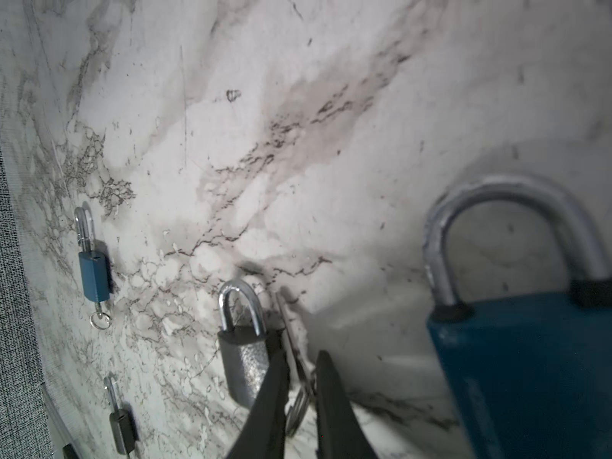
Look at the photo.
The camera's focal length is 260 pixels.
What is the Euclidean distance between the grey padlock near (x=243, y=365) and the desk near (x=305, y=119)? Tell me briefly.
Straight line: 3.7 in.
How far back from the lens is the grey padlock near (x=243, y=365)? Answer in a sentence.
Its depth is about 4.3 in.
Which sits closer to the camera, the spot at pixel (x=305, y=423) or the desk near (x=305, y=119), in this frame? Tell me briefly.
The desk near (x=305, y=119), it seems.
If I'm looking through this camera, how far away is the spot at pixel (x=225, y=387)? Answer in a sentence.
I'd estimate 5.6 in.
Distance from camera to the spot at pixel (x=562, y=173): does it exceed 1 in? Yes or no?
yes
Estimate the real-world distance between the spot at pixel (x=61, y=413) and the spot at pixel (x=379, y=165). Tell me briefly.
Best guess: 27.3 in.
